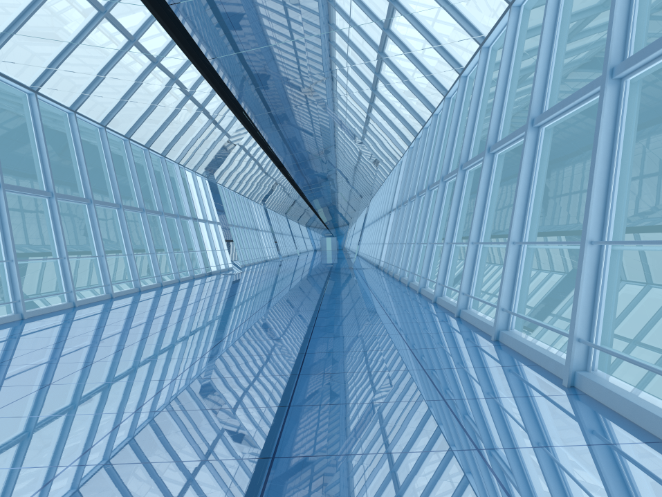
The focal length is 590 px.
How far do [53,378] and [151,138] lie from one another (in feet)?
43.1

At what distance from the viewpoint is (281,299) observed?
12349mm

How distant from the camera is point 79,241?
105 ft

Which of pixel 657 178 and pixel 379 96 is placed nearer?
pixel 379 96

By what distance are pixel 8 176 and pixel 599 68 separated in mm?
35161

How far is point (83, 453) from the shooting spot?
139 inches

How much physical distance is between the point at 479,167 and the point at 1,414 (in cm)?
2008

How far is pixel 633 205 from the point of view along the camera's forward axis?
3116cm

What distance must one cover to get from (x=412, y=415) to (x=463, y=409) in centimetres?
33

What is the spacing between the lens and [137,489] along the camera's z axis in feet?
9.90

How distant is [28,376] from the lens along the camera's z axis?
5.64 meters

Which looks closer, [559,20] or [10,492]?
[10,492]

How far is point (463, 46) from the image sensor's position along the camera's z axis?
33.5 ft

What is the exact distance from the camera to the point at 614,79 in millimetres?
4469

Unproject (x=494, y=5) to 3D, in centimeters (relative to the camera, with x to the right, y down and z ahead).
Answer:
(251, -358, 828)

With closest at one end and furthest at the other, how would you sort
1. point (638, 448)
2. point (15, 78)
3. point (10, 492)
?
point (10, 492)
point (638, 448)
point (15, 78)

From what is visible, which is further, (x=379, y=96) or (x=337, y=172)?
(x=337, y=172)

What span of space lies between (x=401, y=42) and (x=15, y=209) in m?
30.8

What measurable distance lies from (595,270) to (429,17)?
5.09 meters

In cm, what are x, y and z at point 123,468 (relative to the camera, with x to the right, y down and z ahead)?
(-100, 101, 328)

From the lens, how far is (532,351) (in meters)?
5.42

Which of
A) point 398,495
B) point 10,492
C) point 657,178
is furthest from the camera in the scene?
point 657,178

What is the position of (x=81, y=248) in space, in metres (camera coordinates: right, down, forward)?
(-12.89, -0.05, 31.70)
